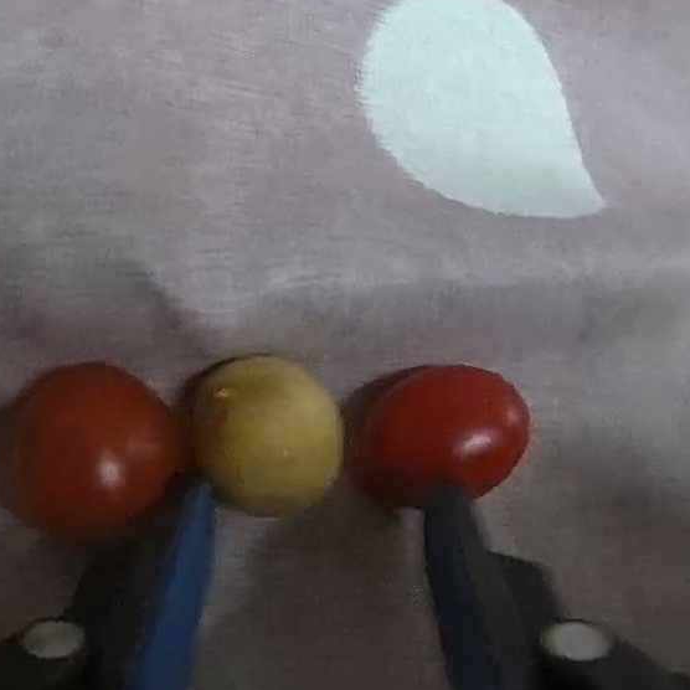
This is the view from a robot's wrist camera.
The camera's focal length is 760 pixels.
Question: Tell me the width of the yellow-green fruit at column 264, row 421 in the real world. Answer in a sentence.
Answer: The yellow-green fruit at column 264, row 421 is roughly 0.9 inches across.

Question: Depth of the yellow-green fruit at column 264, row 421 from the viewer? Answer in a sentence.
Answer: In this image, the depth of the yellow-green fruit at column 264, row 421 is roughly 4.5 inches.

